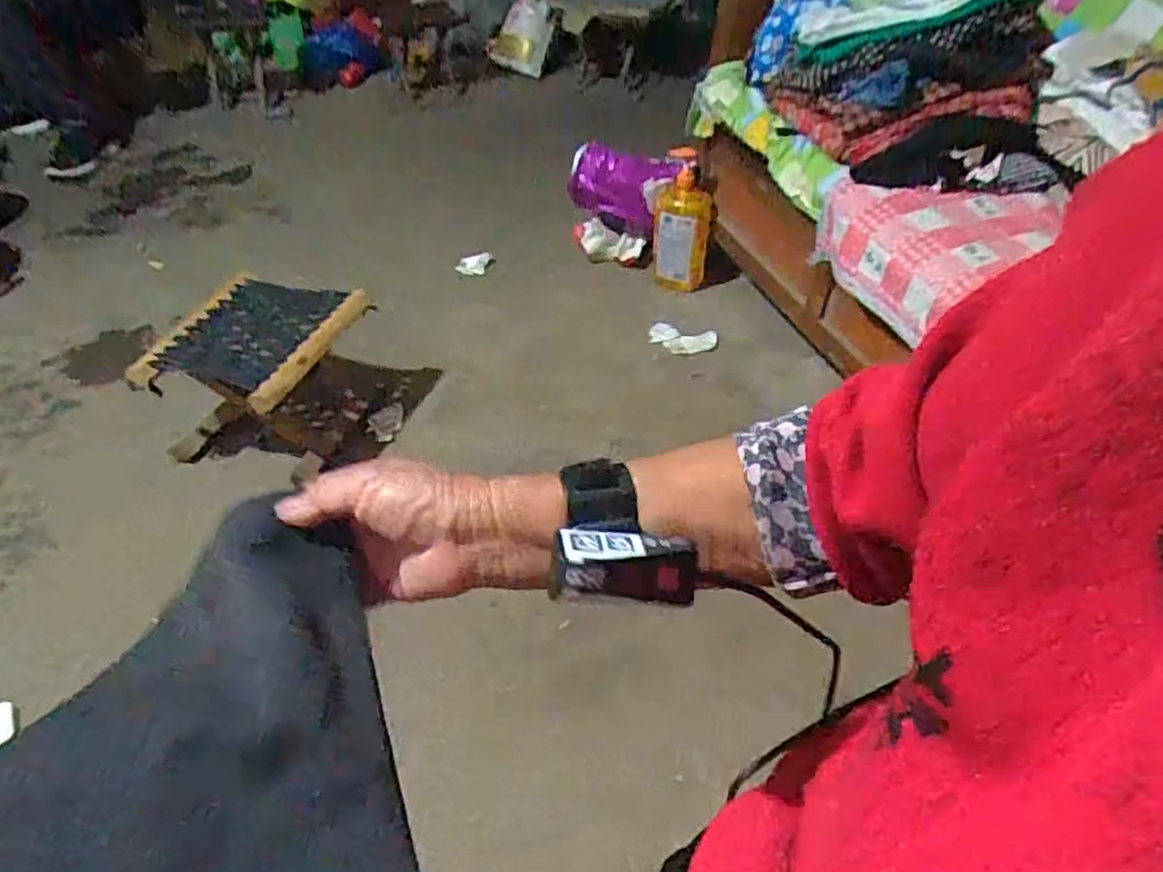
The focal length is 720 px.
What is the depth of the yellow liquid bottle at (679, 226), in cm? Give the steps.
Edges: (687, 162), (682, 291)
Real size ≈ 27.0 cm
Apparent size = √((687 - 682)² + (291 - 162)²) = 129 px
Depth = focal length · real size / apparent size = 720 · 27.0 / 129 = 150.7 cm
